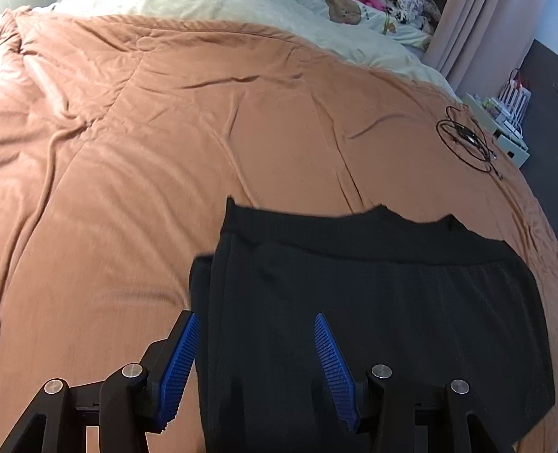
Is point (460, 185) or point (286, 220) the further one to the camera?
point (460, 185)

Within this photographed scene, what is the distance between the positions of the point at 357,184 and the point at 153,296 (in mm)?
306

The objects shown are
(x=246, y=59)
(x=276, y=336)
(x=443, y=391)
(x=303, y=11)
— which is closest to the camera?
(x=443, y=391)

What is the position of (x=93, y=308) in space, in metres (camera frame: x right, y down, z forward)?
(-0.165, 0.072, 0.201)

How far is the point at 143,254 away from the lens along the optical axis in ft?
0.811

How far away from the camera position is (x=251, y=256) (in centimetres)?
26.8

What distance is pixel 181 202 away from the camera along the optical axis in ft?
0.977

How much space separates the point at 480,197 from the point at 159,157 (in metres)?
0.618

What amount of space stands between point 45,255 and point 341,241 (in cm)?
32.7

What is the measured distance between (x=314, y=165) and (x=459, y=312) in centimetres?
28.3

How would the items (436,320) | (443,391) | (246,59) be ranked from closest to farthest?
(443,391)
(436,320)
(246,59)

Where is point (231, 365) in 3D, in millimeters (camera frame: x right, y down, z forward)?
(-36, 110, 197)

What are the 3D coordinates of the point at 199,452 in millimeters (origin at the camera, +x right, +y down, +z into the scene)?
(-57, 175, 157)

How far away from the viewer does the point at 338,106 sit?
0.528m

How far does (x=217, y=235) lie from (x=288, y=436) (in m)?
0.203

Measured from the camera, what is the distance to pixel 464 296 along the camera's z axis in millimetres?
308

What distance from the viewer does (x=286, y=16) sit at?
66.5cm

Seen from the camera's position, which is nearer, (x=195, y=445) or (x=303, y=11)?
(x=195, y=445)

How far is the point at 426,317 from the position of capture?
0.273 metres

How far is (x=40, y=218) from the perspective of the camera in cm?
23.4

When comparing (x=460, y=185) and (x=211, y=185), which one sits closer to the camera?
(x=211, y=185)

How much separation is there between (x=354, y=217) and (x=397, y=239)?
0.212 ft

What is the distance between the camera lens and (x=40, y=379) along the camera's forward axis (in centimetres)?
14.4
